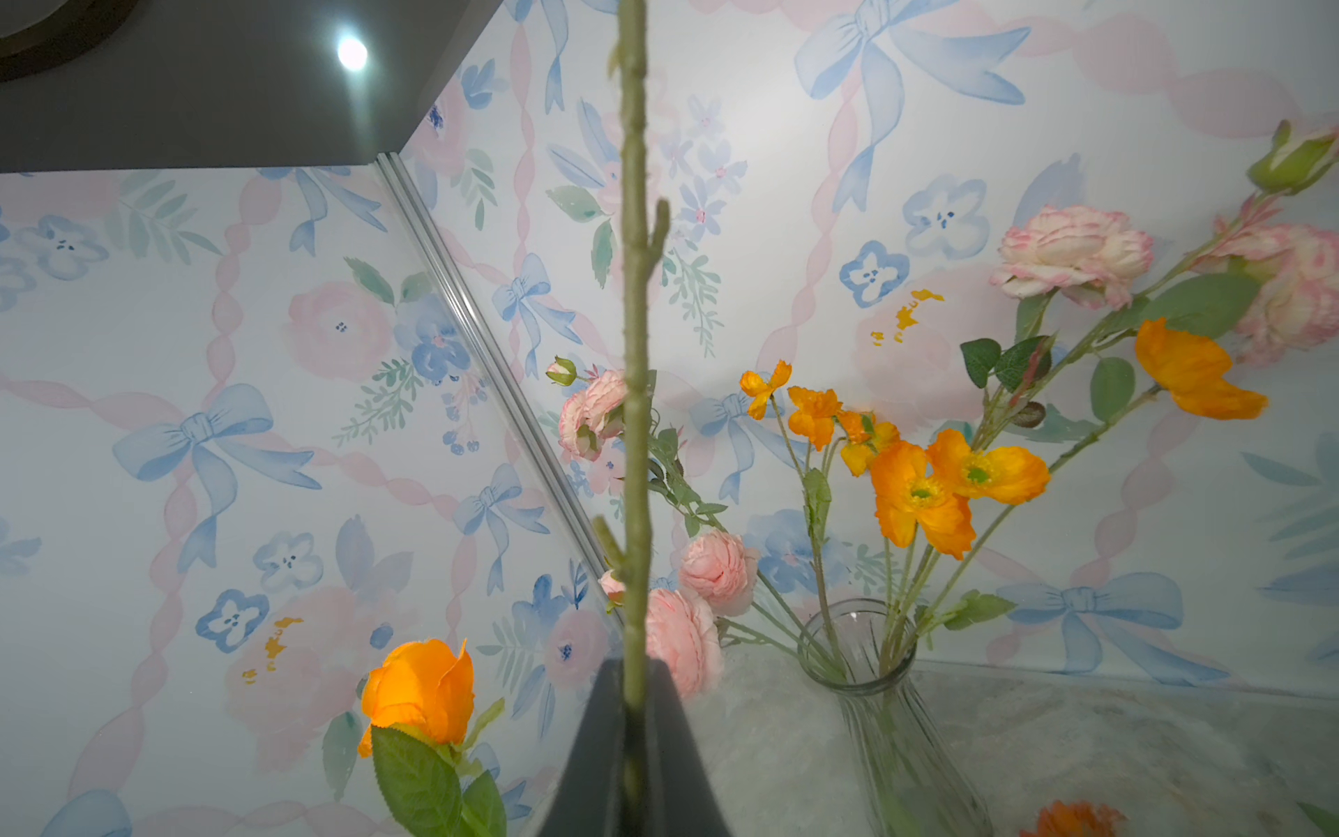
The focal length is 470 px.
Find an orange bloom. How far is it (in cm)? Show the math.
Pixel: (420, 687)
Edge pixels: (373, 671), (474, 701)
Size in pixels = √((474 − 373)² + (701 − 671)²) = 105 px
Physical size ≈ 5.9 cm
Distance from the camera = focal length × physical size ÷ size in pixels = 470 × 5.9 ÷ 105 = 26.4 cm
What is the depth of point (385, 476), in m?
0.699
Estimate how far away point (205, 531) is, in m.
0.539
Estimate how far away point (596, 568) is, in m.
0.932
